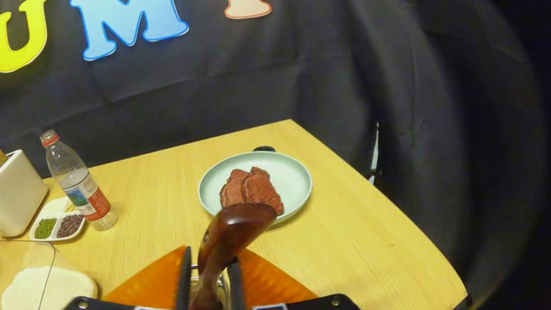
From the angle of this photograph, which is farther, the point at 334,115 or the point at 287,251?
the point at 334,115

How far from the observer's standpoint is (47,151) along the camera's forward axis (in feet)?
0.714

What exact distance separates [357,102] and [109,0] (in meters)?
0.904

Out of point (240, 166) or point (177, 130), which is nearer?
point (240, 166)

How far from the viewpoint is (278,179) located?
0.425 meters

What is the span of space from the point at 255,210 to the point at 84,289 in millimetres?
317

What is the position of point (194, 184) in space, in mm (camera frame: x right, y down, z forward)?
(-164, 71, 446)

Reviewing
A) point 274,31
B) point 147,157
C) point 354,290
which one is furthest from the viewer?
point 274,31

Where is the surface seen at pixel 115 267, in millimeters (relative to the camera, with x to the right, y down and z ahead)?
(-229, 206, 247)

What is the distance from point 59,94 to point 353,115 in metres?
1.004

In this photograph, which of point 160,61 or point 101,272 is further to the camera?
point 160,61

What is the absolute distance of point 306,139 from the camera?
58.4cm

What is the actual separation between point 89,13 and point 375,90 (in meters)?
0.946

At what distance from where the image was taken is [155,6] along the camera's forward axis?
49.9 cm

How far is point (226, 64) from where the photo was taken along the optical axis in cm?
68.2

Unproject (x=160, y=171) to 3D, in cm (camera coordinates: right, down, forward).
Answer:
(-27.6, 4.7, 50.1)

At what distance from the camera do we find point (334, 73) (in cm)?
72.1

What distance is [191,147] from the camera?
0.600 metres

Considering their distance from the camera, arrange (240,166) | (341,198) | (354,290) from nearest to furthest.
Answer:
(354,290)
(341,198)
(240,166)

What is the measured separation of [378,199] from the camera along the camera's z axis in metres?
0.366

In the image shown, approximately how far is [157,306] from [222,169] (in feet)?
1.293

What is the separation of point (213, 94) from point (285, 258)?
618 millimetres

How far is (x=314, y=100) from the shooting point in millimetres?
783
